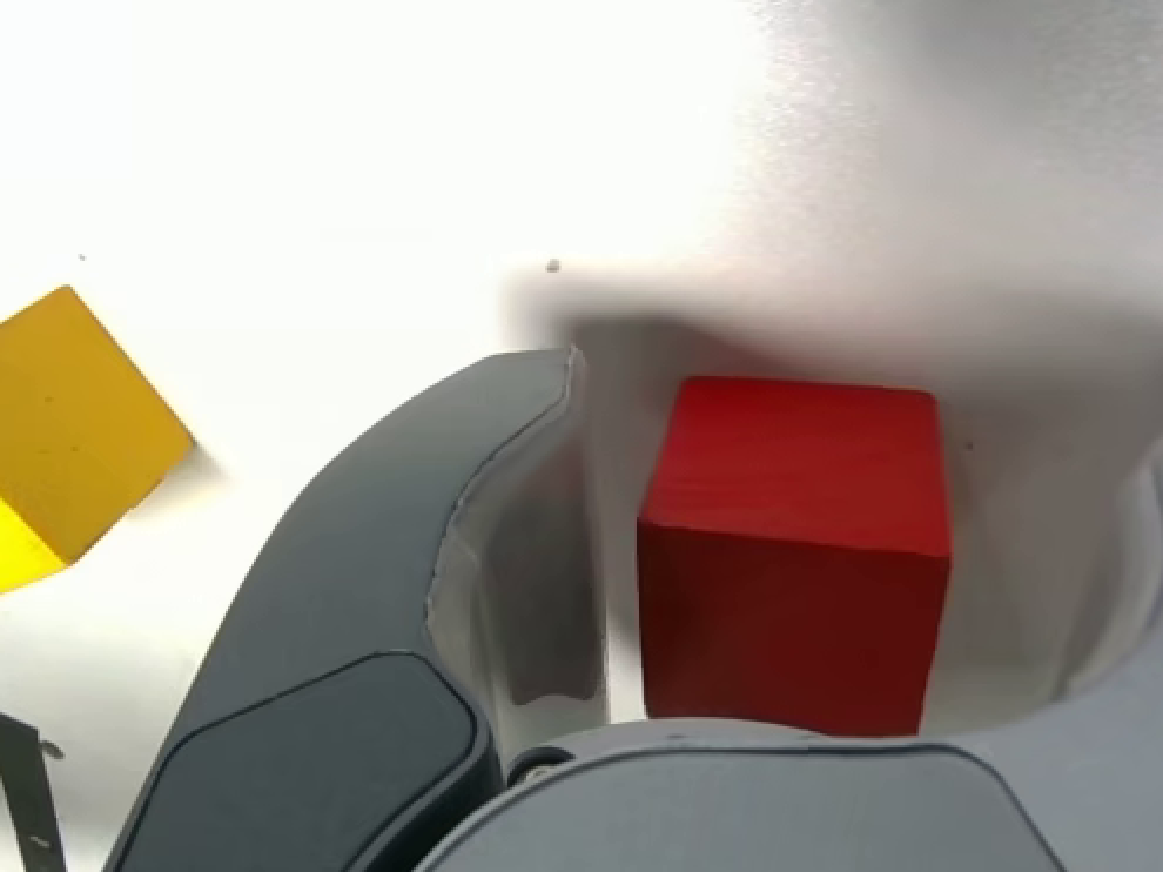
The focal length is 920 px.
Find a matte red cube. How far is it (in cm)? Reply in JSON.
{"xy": [795, 513], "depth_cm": 12.1}
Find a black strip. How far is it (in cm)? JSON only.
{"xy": [15, 741], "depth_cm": 29.6}
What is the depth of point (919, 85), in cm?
11.9
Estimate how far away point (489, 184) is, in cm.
14.3
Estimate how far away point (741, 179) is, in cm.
13.2
